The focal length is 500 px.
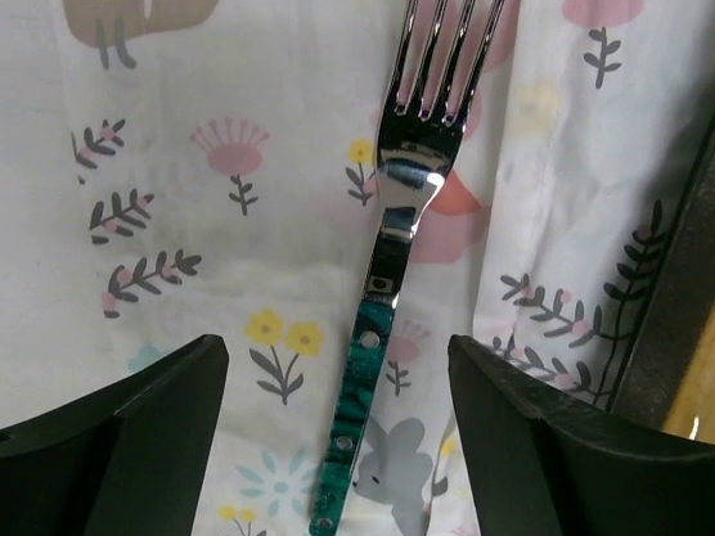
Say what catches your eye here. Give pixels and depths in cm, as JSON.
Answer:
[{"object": "marbled green handle", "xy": [358, 388], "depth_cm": 17.1}]

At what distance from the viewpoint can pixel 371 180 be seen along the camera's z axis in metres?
0.151

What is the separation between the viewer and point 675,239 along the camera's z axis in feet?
0.427

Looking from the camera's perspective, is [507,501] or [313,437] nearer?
[507,501]

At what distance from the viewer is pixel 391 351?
171 mm

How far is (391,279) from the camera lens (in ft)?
0.508

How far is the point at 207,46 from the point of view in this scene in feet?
0.471

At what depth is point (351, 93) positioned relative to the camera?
143 millimetres

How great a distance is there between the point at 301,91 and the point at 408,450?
0.430 feet

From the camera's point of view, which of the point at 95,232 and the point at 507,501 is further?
the point at 95,232

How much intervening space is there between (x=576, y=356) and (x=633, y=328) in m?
0.019

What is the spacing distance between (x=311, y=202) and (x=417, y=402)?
0.263 feet

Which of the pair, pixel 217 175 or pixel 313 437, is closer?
pixel 217 175

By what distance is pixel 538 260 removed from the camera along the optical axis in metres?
0.153

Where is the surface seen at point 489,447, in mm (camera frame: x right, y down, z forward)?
(27, 38, 103)

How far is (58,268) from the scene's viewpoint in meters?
0.177

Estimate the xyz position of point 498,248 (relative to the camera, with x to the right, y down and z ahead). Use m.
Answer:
(0.043, -0.006, 0.153)

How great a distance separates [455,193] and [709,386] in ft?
0.338
